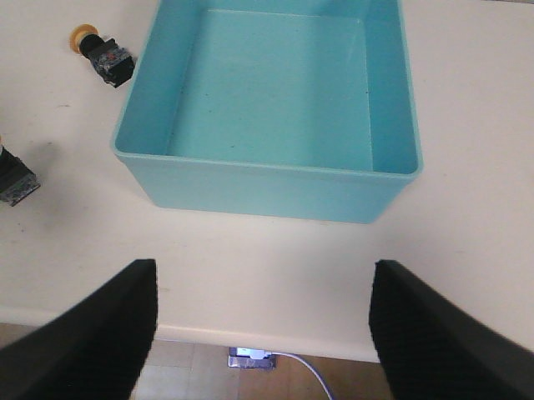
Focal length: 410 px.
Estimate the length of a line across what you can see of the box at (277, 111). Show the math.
Actual size ~ 23.7 cm
Opposite edges: (123, 111), (414, 111)
Size in pixels = 414 - 123 = 291 px
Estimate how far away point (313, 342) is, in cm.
35.1
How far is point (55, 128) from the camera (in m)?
0.44
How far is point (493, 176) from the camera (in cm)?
43.8
